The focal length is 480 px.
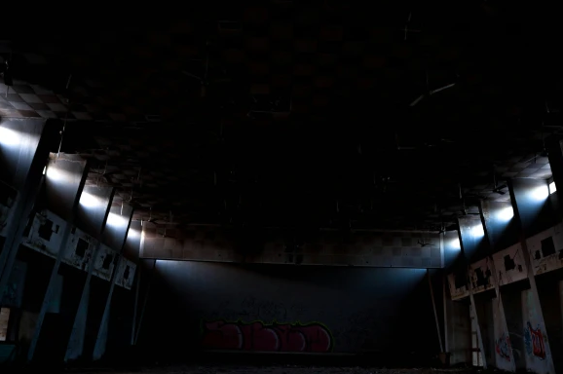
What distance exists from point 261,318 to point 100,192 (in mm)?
12023

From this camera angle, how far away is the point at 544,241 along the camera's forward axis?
15.8m

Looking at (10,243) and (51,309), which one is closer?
(10,243)

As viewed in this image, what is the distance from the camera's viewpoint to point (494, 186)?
18720 mm

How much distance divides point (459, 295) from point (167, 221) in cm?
1598

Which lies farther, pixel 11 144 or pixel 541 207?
pixel 541 207

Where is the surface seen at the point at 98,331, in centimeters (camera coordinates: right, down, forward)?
(-868, 691, 2344)

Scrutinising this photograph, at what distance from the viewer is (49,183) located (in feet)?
58.7

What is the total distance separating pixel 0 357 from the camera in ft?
53.2

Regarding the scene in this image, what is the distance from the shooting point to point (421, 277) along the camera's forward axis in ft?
92.4

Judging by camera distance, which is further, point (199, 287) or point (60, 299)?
point (199, 287)

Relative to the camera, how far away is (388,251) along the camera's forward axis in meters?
26.5

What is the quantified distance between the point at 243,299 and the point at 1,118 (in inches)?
671

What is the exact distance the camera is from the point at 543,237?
15922 millimetres

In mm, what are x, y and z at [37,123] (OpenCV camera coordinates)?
(-7165, -1872, 14706)

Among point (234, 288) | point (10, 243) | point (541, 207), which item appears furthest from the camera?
point (234, 288)

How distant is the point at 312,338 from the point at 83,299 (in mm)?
12755

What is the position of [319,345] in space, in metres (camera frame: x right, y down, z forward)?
(2.17, 9.09, 27.40)

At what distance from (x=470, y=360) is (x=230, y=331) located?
13.3m

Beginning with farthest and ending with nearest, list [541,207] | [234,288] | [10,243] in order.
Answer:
[234,288] > [541,207] > [10,243]

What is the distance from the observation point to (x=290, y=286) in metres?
28.3

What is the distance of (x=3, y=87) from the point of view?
12.9 metres

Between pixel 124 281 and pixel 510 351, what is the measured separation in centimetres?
1870
